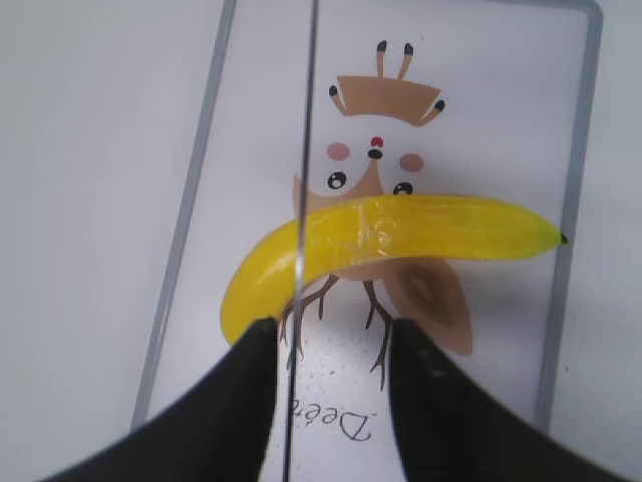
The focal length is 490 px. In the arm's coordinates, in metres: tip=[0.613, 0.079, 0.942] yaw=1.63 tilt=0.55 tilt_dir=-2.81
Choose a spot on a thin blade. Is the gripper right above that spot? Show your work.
Thin blade: pixel (306, 152)
Spot straight below the gripper: (375, 333)
Error right in the picture ~ -0.039 m
Error up in the picture ~ 0.103 m
Picture right, in the arm's axes = (cos(yaw), sin(yaw)) = (cos(1.63), sin(1.63)) = (-0.059, 0.998)
Picture up, in the arm's axes = (-sin(yaw), cos(yaw)) = (-0.998, -0.059)
Move = error right * picture right + error up * picture up = -0.039 * (-0.059, 0.998) + 0.103 * (-0.998, -0.059) = (-0.100, -0.045) m
Target = tip + move = (0.613, 0.079) + (-0.100, -0.045) = (0.513, 0.034) m
Distance to move = sqrt((-0.100)**2 + (-0.045)**2) = 0.110 m
Lined up (within 0.02 m)? 0.110 >= 0.02, so no
